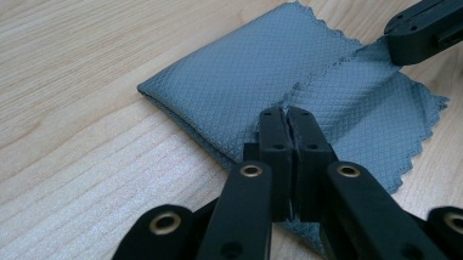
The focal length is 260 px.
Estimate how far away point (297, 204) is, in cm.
7.9
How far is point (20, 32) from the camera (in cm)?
15.0
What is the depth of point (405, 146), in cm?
13.4
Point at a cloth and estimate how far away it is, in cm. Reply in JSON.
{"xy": [284, 62], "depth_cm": 15.0}
